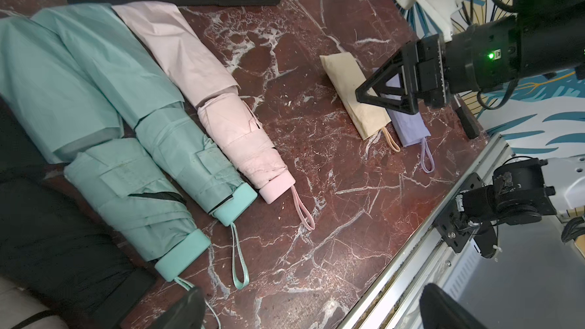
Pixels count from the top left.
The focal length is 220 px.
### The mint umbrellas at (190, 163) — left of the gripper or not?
Yes.

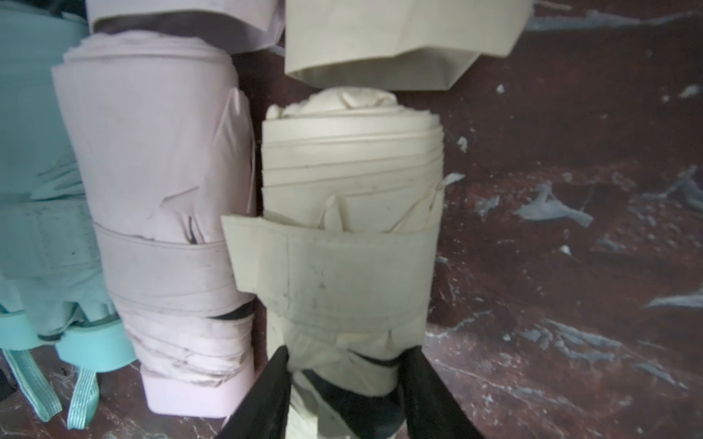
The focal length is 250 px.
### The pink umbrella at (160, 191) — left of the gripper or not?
Yes.

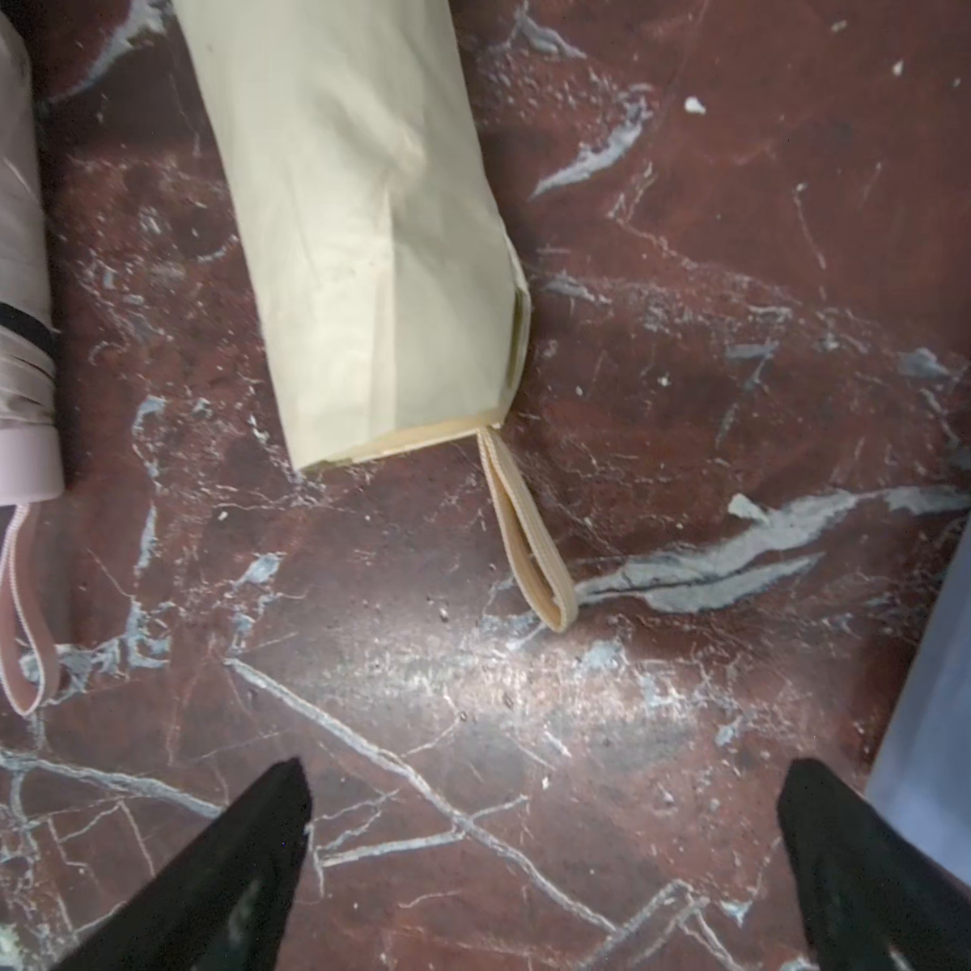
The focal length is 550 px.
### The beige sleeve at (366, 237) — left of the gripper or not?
Yes.

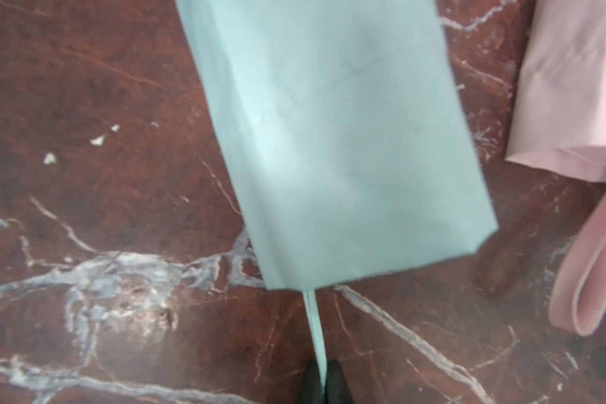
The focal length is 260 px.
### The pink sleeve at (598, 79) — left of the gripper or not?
No.

